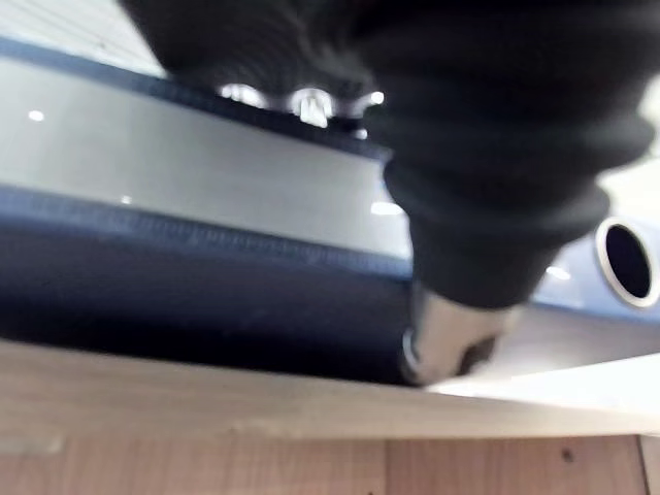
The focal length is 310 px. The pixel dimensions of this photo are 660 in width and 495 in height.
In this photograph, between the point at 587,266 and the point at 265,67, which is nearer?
the point at 265,67

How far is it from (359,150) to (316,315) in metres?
0.052

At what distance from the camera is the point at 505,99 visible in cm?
3.7

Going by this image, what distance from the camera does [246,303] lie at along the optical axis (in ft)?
0.206

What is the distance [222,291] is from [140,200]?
0.81 inches

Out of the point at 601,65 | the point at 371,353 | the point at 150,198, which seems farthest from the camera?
the point at 371,353

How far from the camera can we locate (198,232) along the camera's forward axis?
5.3 centimetres

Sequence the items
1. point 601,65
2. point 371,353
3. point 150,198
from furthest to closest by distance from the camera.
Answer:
point 371,353, point 150,198, point 601,65

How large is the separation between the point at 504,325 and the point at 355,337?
0.105 ft

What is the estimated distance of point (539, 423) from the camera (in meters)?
0.114

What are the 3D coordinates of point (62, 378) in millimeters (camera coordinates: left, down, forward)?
(58, 26, 66)

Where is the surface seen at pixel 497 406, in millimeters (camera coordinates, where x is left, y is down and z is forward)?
(-52, 50, 102)

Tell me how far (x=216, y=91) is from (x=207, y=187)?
0.106 ft

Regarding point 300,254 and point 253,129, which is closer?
point 300,254

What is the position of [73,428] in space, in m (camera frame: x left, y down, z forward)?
(0.064, 0.043, 0.076)

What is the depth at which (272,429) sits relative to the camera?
0.279 feet

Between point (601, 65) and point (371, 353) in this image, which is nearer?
point (601, 65)

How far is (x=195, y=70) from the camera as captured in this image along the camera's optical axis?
0.072 m

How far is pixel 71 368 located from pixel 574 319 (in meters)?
0.129

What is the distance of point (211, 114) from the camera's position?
78mm

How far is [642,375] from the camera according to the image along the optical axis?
0.409 feet

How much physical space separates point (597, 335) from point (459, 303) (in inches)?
2.27

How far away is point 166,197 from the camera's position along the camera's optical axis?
5.5 centimetres
